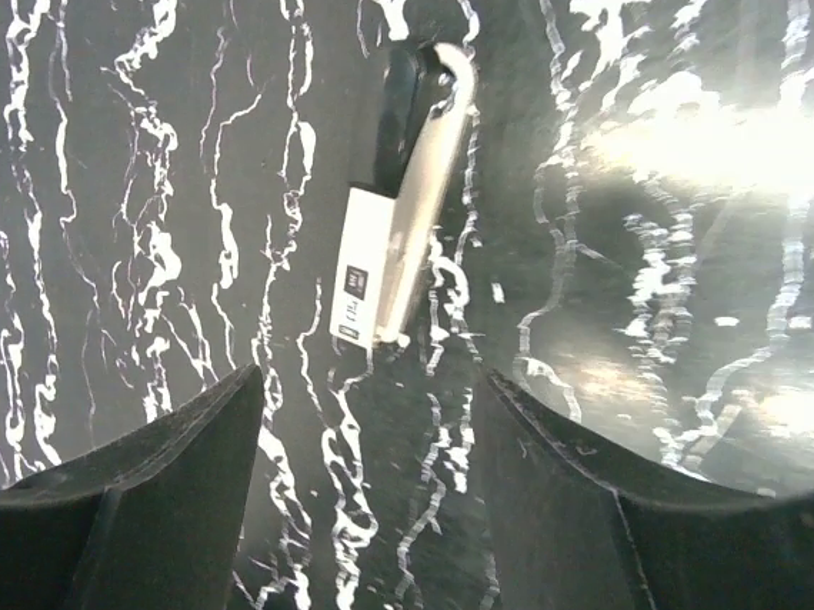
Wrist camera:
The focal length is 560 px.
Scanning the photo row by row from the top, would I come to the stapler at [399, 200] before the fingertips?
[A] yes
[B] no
A
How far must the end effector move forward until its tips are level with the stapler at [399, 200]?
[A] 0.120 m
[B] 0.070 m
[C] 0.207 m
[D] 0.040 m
A
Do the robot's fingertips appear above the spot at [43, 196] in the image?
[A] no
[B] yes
A
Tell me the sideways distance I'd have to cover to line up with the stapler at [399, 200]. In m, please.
Right by 0.014 m
